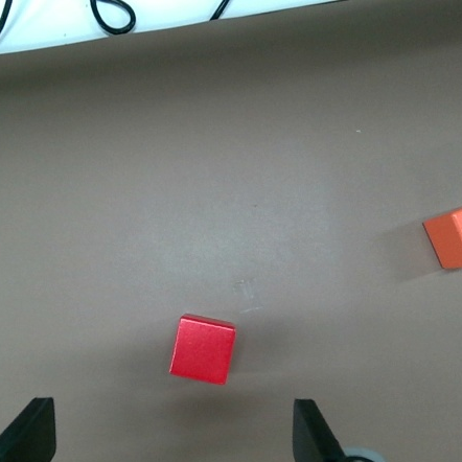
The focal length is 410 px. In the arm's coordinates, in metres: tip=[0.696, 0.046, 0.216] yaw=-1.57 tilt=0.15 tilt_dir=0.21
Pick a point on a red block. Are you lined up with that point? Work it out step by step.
Red block: at (205, 340)
Going straight down, the gripper lands at: (196, 342)
Offset right in the picture ≈ 0.007 m
Offset up in the picture ≈ 0.002 m
Picture right, in the arm's axes = (cos(yaw), sin(yaw)) = (cos(-1.57), sin(-1.57)) = (0.001, -1.000)
Picture up, in the arm's axes = (-sin(yaw), cos(yaw)) = (1.000, 0.001)
Move = offset right × picture right + offset up × picture up = 0.007 × (0.001, -1.000) + 0.002 × (1.000, 0.001) = (0.002, -0.007) m
New position = tip + move = (0.696, 0.046) + (0.002, -0.007) = (0.698, 0.039) m
Length of the move = √(0.002² + (-0.007)²) = 0.007 m
Lined up (within 0.02 m)? 0.007 < 0.02, so yes
